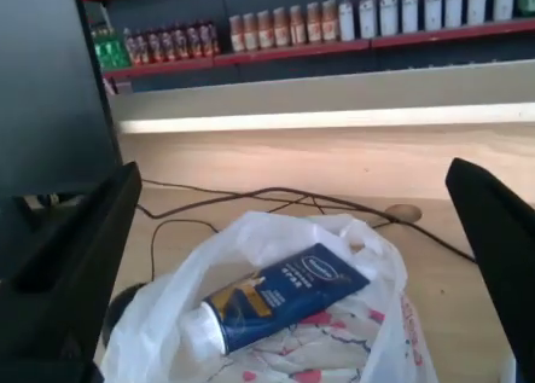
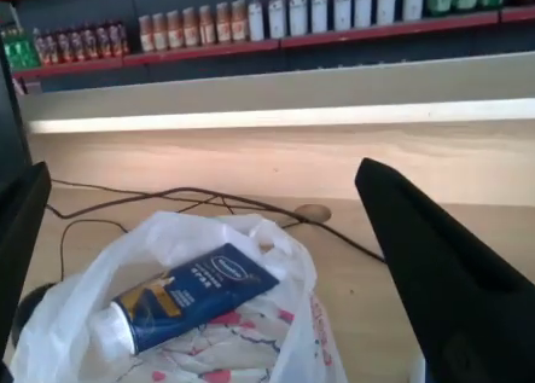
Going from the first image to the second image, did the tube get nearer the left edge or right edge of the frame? left edge
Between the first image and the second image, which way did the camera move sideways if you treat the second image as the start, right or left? left
